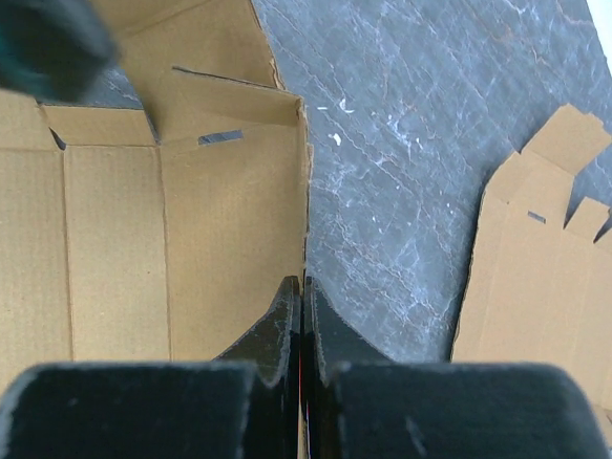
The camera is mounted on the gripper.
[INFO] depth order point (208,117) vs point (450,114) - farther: point (450,114)
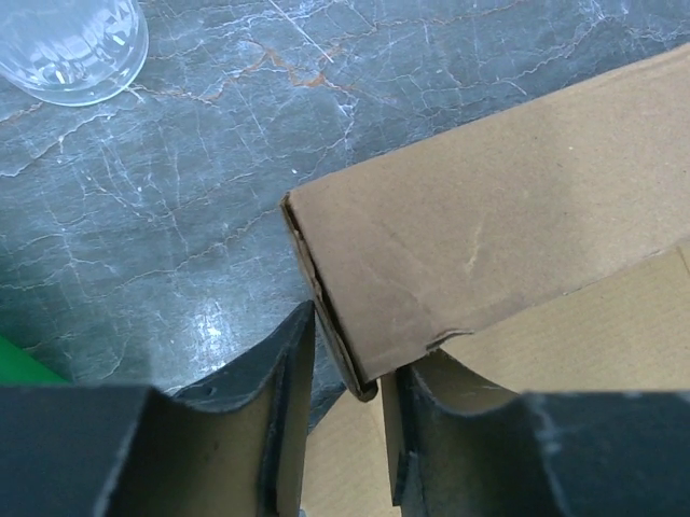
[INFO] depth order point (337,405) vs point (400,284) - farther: point (337,405)
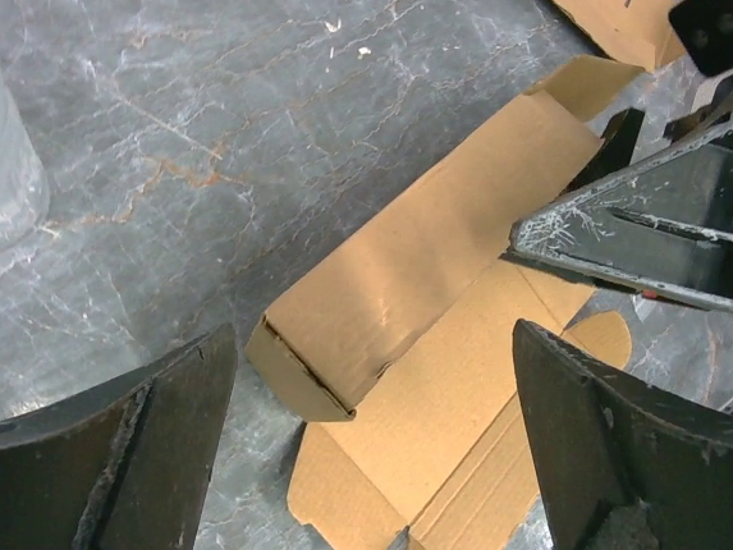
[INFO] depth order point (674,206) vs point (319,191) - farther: point (319,191)
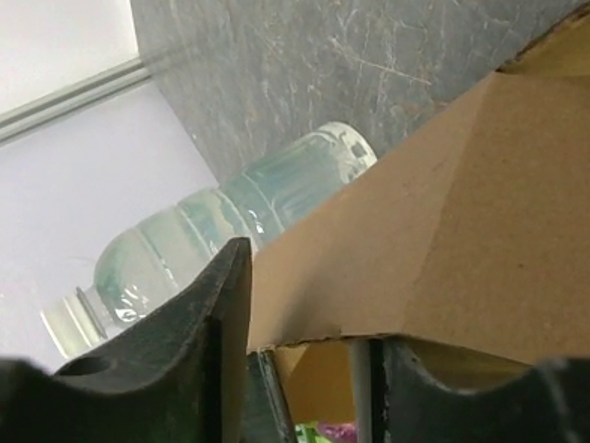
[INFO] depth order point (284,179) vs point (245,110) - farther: point (245,110)
